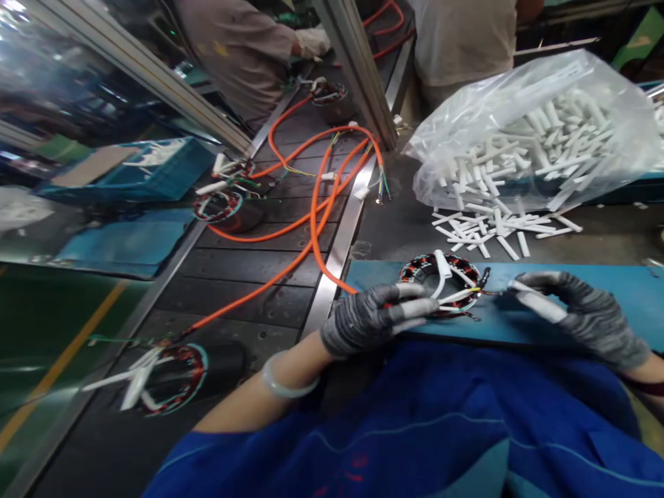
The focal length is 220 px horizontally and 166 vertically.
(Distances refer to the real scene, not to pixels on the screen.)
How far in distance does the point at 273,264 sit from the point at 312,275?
0.118 m

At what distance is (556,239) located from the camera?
0.915 ft

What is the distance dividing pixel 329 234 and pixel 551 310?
443 mm

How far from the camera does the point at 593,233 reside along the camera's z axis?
0.255 m

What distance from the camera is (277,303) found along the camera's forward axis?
0.504 metres

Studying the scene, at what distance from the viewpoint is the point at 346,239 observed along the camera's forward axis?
493mm

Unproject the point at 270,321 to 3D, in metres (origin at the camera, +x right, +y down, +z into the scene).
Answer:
(-0.112, 0.188, 0.486)

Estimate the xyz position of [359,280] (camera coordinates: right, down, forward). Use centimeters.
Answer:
(5.3, 8.0, 42.2)

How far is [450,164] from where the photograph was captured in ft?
0.901

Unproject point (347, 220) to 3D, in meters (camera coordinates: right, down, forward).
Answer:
(0.037, -0.088, 0.518)

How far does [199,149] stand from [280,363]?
0.927 meters

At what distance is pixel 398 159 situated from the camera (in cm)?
53.1

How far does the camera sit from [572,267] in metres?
0.251

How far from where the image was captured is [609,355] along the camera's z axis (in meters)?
0.121

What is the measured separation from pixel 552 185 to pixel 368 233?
34.6 centimetres

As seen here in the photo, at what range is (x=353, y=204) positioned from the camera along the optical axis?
1.743 ft

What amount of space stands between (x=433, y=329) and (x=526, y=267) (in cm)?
20.8
